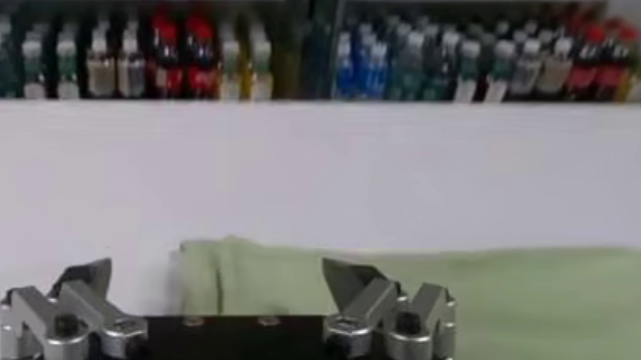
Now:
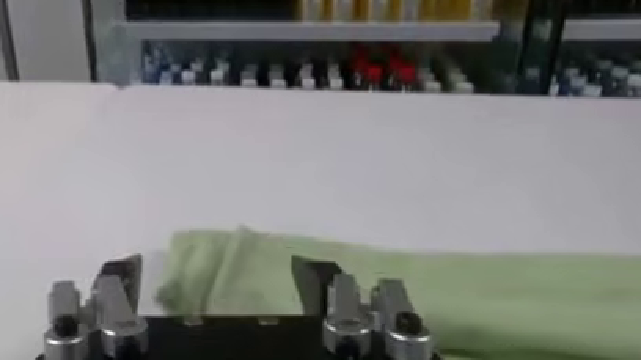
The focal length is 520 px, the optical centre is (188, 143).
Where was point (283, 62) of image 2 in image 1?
[79, 19]
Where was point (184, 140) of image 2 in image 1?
out of view
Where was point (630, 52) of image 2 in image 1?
[417, 8]
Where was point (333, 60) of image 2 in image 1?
[134, 16]
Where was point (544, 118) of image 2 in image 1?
[250, 138]
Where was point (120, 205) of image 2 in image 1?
out of view
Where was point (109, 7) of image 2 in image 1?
out of view
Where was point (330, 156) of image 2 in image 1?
out of view
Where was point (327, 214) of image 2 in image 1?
out of view
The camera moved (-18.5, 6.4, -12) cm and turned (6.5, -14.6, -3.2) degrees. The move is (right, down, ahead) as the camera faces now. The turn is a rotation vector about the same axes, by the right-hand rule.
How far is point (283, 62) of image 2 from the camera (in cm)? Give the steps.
Same point in image 1: (79, 19)
Lens distortion: small
With the camera's turn undone = (79, 19) rotated by (-6.5, 14.6, 3.2) degrees = (219, 80)
Disparity in x = 219 - 283 = -64 px
Pixels from centre = 219 - 188 = 31 px
Depth = (focal length × move right - pixels from centre × move ahead) / disparity = (520 × (-18.5) - 31 × (-12)) / (-64) = (-9620 - (-372)) / (-64) = -9248 / (-64) = 144.5 cm
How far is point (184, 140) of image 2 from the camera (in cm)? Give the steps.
Same point in image 1: out of view, so can't triangulate
Depth by eye ≈ 44.9 cm
